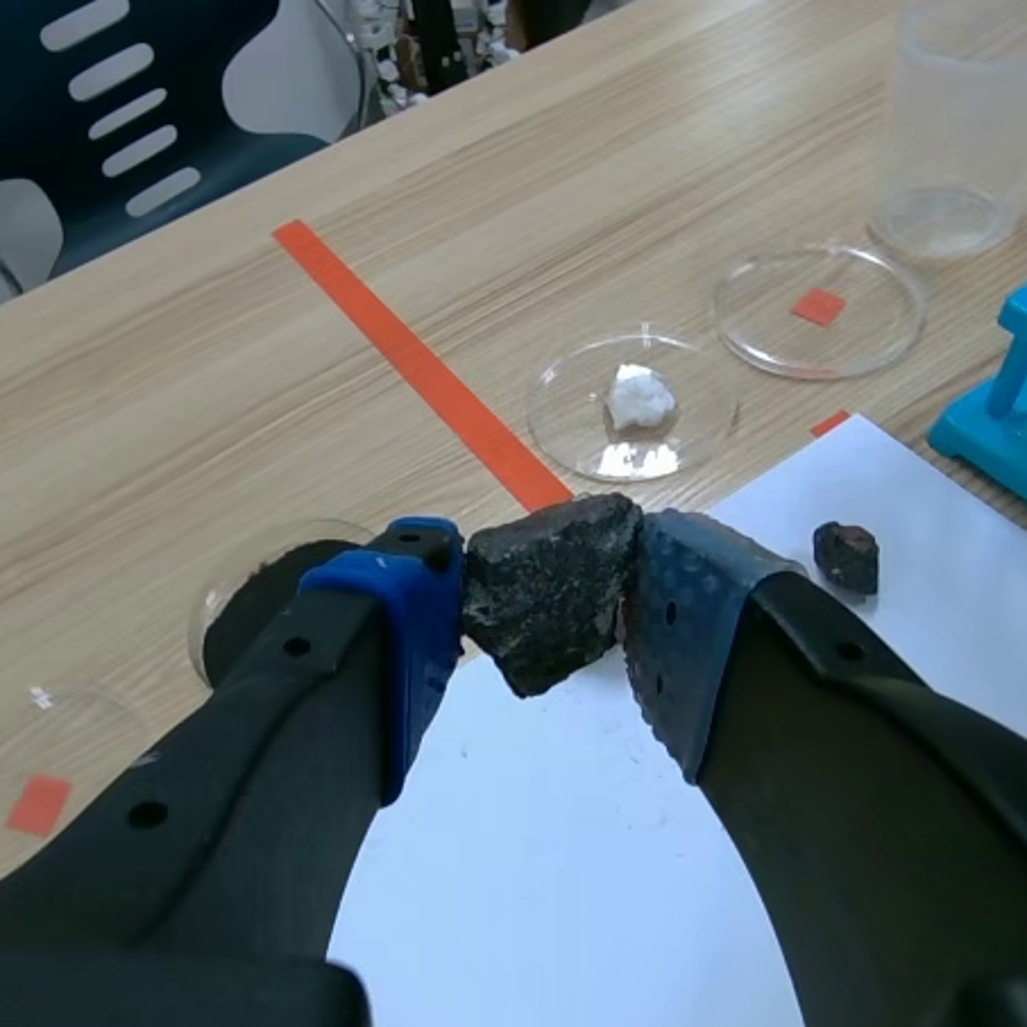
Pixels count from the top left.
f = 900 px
| the rough grey-black mineral at (545, 576) width (real) (centimetres) | 2.6 |
| more distant: the rough grey-black mineral at (545, 576) or the paper at (552, 921) | paper |
